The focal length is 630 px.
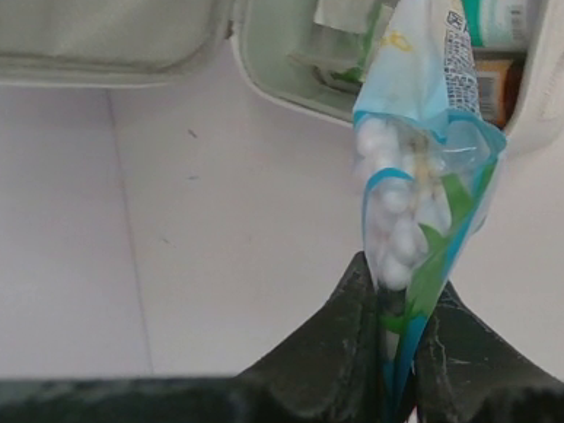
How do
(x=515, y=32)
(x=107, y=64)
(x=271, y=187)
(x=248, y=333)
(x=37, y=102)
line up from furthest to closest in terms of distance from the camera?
1. (x=37, y=102)
2. (x=248, y=333)
3. (x=271, y=187)
4. (x=107, y=64)
5. (x=515, y=32)

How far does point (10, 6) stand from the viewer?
369 millimetres

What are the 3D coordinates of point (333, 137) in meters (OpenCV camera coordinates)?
(0.042, -0.059, 0.509)

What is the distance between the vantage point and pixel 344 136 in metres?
0.501

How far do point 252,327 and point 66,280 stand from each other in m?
0.192

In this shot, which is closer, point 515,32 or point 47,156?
point 515,32

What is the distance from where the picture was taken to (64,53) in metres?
0.395

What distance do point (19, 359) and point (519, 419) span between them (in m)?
0.652

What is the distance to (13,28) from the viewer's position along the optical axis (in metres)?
0.373

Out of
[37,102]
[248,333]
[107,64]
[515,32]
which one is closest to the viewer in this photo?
[515,32]

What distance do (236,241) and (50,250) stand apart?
184mm

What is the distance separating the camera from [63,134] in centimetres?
67.0

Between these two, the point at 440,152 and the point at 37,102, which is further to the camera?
the point at 37,102

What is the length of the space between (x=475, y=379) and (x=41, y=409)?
0.052 m

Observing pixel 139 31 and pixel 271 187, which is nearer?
pixel 139 31

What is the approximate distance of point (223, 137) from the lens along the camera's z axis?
1.955 feet

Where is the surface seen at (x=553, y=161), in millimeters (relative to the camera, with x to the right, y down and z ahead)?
(176, -33, 386)

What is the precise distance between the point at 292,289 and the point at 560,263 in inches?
9.60

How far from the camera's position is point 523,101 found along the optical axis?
0.982 feet

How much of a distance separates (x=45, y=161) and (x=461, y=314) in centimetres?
61.3

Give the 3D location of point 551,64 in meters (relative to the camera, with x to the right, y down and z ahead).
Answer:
(0.137, -0.075, 0.301)

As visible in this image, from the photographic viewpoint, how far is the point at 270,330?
0.587 m

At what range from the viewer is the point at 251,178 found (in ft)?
1.894
